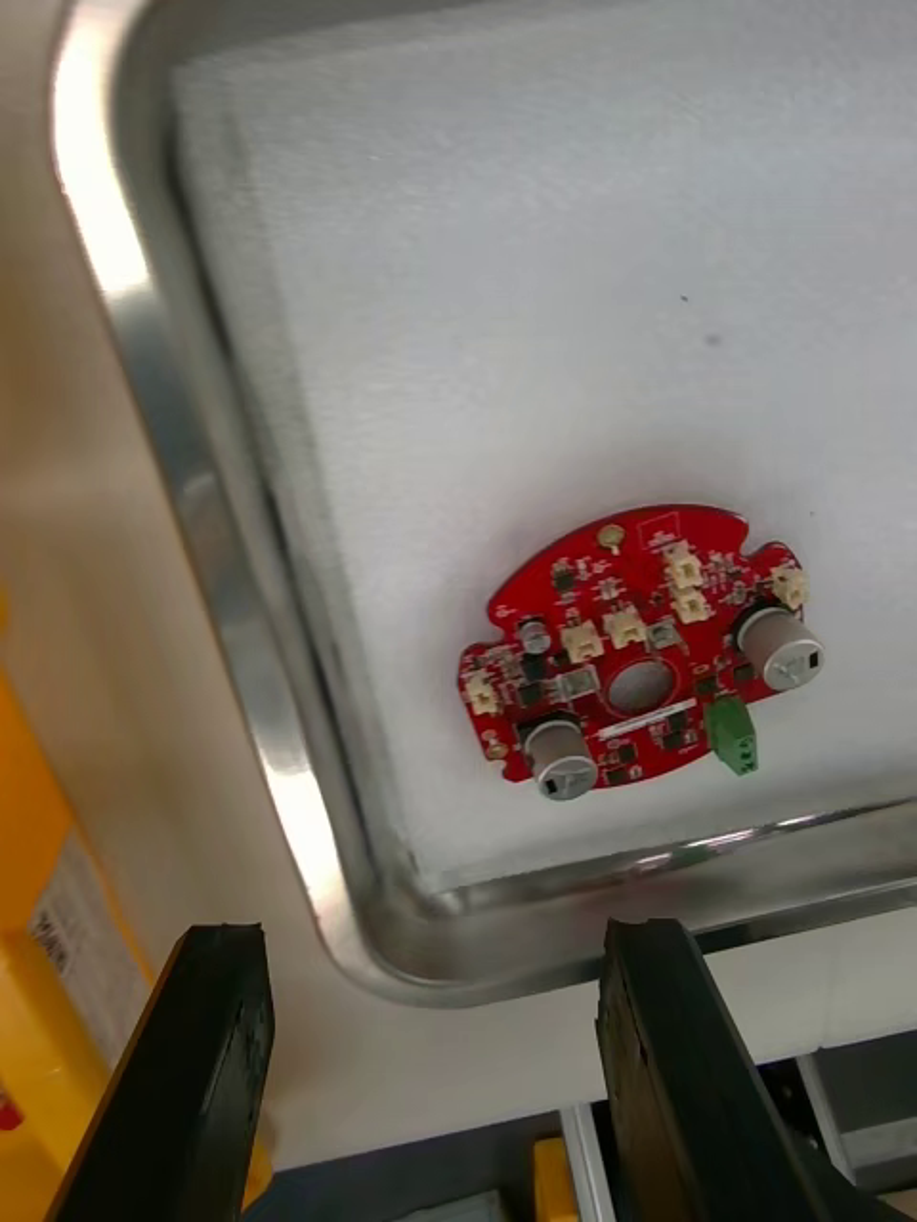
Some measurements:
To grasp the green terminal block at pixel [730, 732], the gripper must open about 1.3 centimetres.
